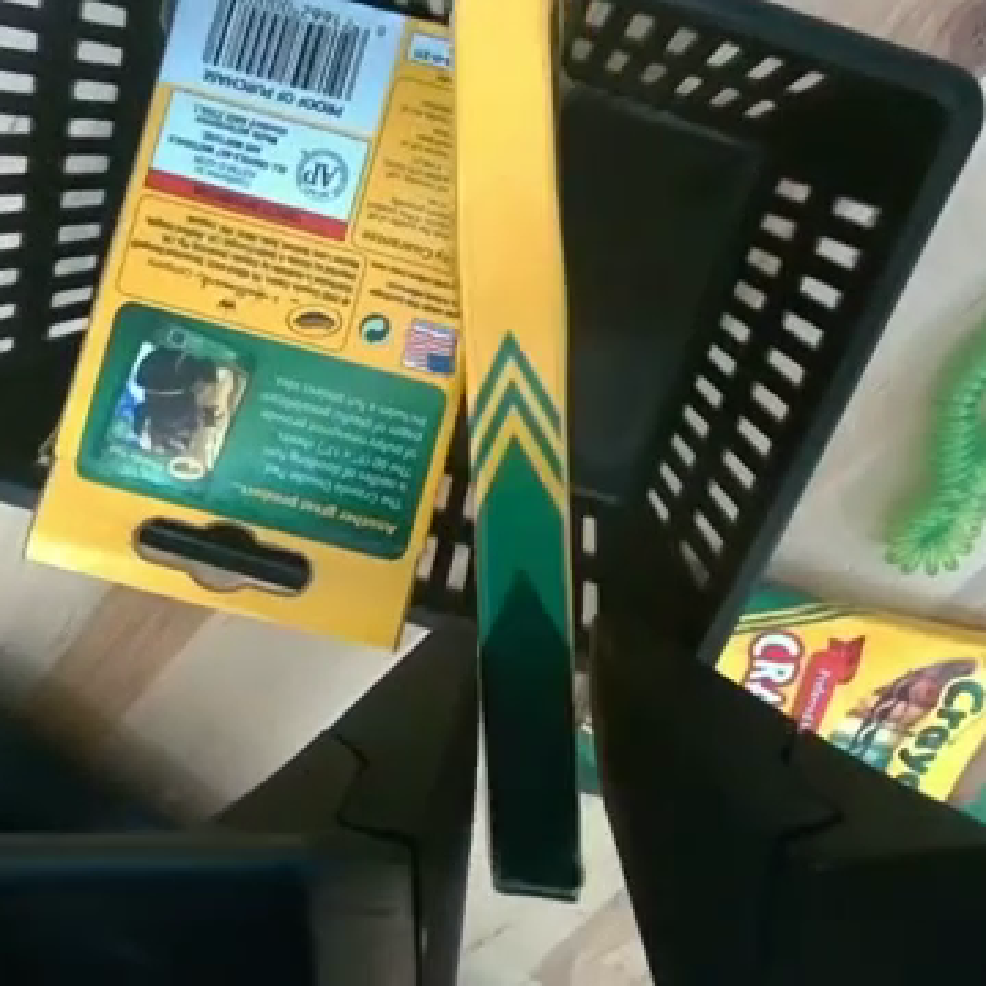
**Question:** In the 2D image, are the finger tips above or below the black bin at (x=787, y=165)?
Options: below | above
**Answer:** below

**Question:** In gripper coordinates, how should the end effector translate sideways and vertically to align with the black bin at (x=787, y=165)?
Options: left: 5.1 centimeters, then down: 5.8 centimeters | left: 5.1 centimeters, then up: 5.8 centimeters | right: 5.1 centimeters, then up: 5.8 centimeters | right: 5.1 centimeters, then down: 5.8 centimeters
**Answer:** right: 5.1 centimeters, then up: 5.8 centimeters

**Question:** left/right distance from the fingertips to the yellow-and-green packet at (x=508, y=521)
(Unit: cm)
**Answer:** left: 0.5 centimeters

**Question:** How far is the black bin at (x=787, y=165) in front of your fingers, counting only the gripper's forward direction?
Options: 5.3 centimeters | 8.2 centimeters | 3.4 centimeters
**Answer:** 8.2 centimeters

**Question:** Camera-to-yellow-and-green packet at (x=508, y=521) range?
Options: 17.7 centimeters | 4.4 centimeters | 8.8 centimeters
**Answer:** 8.8 centimeters

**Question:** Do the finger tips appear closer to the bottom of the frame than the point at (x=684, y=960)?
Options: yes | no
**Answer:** no

